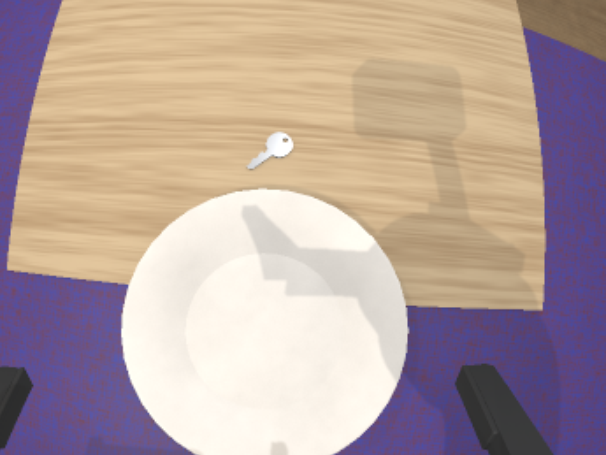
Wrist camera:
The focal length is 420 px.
(1) Range to the key seen at (273, 148)?
Solution: 0.316 m
(2) depth from camera for the plate seen at (264, 331)
Solution: 0.297 m
(3) What's the distance between the plate seen at (264, 331) and the key seen at (273, 148)?
Solution: 0.135 m
(4) What's the range from the camera to the spot at (431, 132)?
Solution: 0.331 m
(5) depth of the spot at (348, 296)
Solution: 0.301 m
(6) What's the z-distance of the spot at (243, 21) from the camera?
Solution: 0.333 m
